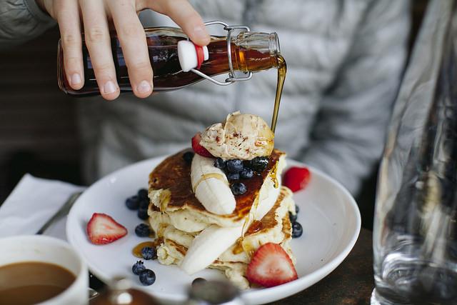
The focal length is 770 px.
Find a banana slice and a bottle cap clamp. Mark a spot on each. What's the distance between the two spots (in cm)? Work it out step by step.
Banana slice: pixel (209, 247), depth ~ 64.9 cm
Bottle cap clamp: pixel (228, 55), depth ~ 66.7 cm
Gap in the image plane ~ 16.5 cm
Depth gap = 66.7 - 64.9 = 1.8 cm
Total distance = sqrt(gap in the image plane**2 + depth gap**2) = sqrt(16.5**2 + 1.8**2) = 16.6 cm
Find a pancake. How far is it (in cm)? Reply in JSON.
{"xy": [240, 248], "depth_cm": 66.1}
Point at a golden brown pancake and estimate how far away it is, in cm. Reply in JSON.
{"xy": [183, 188], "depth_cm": 69.7}
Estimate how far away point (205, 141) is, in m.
0.69
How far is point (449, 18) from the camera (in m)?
0.54
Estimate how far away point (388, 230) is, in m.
0.59
